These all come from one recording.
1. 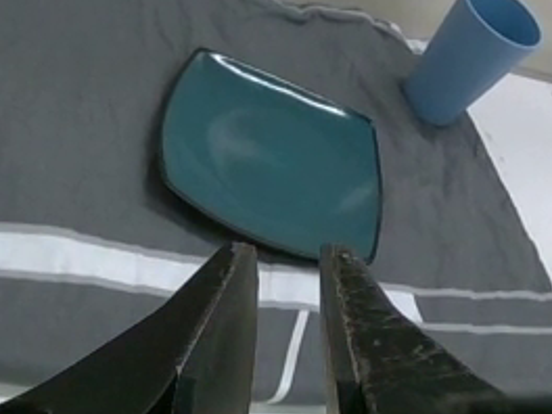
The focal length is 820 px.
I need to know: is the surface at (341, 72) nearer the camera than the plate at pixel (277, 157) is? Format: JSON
{"estimate": false}

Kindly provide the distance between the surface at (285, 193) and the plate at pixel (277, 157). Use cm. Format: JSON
{"estimate_cm": 3.6}

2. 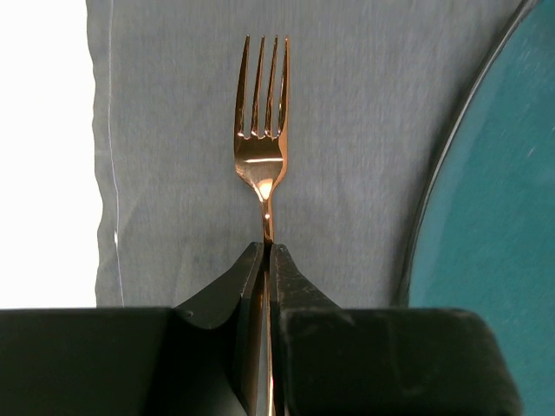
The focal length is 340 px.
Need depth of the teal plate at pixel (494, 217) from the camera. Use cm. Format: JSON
{"estimate_cm": 13.0}

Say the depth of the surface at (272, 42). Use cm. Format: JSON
{"estimate_cm": 15.7}

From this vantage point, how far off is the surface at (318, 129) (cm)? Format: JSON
{"estimate_cm": 15.4}

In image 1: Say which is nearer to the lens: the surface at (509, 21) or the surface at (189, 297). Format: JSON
{"estimate": "surface at (189, 297)"}

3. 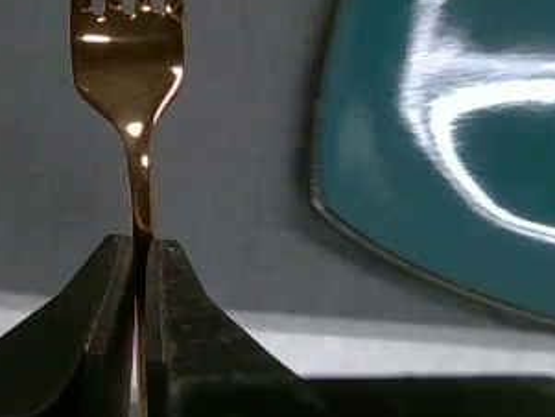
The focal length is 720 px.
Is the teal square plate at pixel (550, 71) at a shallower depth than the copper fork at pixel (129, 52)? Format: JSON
{"estimate": false}

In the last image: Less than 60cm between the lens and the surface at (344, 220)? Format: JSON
{"estimate": true}

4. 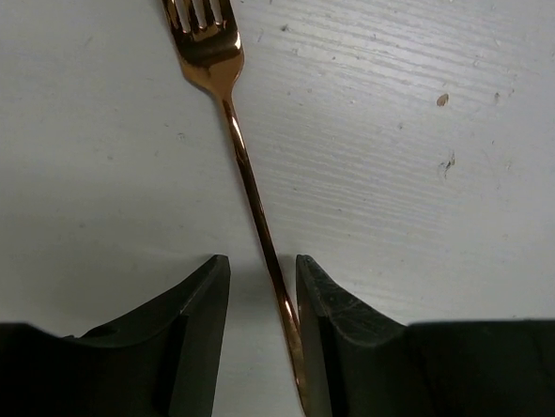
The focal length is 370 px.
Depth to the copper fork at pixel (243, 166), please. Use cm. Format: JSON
{"estimate_cm": 14.1}

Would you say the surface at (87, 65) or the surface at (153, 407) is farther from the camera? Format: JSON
{"estimate": "surface at (87, 65)"}

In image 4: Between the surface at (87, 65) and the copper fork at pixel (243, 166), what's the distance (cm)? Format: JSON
{"estimate_cm": 6.5}

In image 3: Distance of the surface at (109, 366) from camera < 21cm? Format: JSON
{"estimate": true}

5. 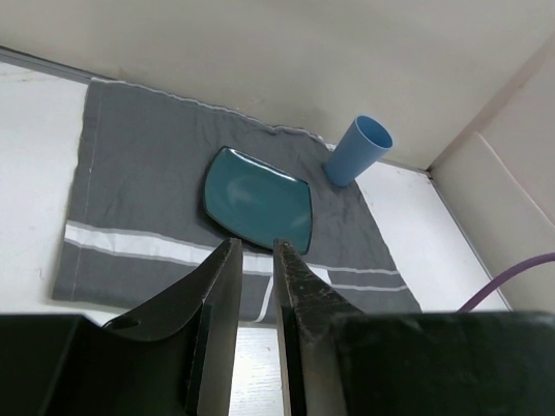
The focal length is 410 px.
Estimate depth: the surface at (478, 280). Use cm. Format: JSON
{"estimate_cm": 83.3}

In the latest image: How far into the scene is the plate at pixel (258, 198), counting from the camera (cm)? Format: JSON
{"estimate_cm": 63.6}

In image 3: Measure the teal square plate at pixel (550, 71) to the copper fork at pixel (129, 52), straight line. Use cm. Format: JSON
{"estimate_cm": 18.6}

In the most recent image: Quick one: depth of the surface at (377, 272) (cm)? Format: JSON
{"estimate_cm": 68.1}

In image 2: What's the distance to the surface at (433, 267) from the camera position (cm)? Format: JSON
{"estimate_cm": 13.6}

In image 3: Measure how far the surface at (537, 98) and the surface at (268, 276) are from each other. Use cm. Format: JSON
{"estimate_cm": 11.7}

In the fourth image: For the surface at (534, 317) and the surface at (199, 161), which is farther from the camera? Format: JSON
{"estimate": "surface at (534, 317)"}

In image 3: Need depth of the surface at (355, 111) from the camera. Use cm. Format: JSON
{"estimate_cm": 26.6}

